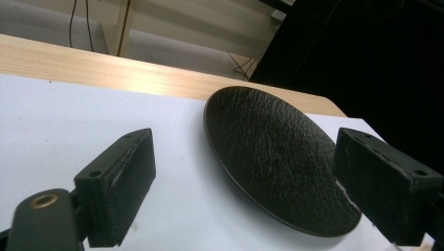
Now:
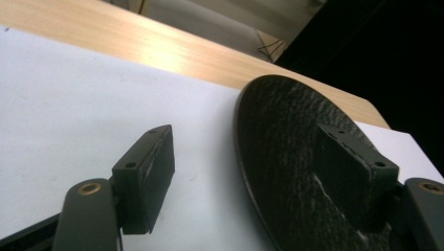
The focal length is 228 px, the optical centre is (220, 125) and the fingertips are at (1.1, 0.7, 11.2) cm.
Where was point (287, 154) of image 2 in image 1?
[248, 138]
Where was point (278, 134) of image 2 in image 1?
[240, 126]
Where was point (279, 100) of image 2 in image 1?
[239, 104]
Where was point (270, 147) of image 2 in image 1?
[234, 135]
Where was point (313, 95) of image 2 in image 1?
[267, 97]
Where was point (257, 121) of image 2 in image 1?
[222, 119]
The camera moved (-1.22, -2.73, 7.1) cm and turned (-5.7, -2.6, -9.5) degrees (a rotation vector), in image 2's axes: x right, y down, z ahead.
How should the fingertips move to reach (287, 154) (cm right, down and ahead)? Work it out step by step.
Same point in image 1: (248, 138)
Lens distortion: small
With the camera's turn undone = (248, 138) rotated by (5.7, 2.6, 9.5) degrees = (258, 121)
Shift in y = 121 − 154 = -33 px
Pixels from centre = 121 − 125 = -4 px
Depth = (focal length × move down − pixels from centre × move ahead) ÷ shift = (228 × (-2.73) − (-4) × 7.1) ÷ (-33) = (-622.44 − (-28.4)) ÷ (-33) = -594.04 ÷ (-33) = 18.0 cm
Right of the camera = (x − centre x) × depth ÷ focal length = (287 − 220) × 18.0 ÷ 228 = 5.3 cm
Down from the camera = (y − centre y) × depth ÷ focal length = (154 − 125) × 18.0 ÷ 228 = 2.3 cm
From the fingertips = (right, down, depth) − fingertips = (5.3, 2.3, 18.0) − (1.1, 0.7, 11.2) = (4.2, 1.6, 6.8) cm
If I closed now, would that point be between the fingertips? no
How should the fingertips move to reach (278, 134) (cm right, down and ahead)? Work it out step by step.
Same point in image 1: (240, 126)
Lens distortion: small
With the camera's turn undone = (240, 126) rotated by (5.7, 2.6, 9.5) degrees = (252, 107)
Shift in y = 107 − 134 = -27 px
Pixels from centre = 107 − 125 = -18 px
Depth = (focal length × move down − pixels from centre × move ahead) ÷ shift = (228 × (-2.73) − (-18) × 7.1) ÷ (-27) = (-622.44 − (-127.8)) ÷ (-27) = -494.64 ÷ (-27) = 18.3 cm
Right of the camera = (x − centre x) × depth ÷ focal length = (278 − 220) × 18.3 ÷ 228 = 4.7 cm
Down from the camera = (y − centre y) × depth ÷ focal length = (134 − 125) × 18.3 ÷ 228 = 0.7 cm
From the fingertips = (right, down, depth) − fingertips = (4.7, 0.7, 18.3) − (1.1, 0.7, 11.2) = (3.6, 0.0, 7.1) cm
If I closed now, would that point be between the fingertips? no
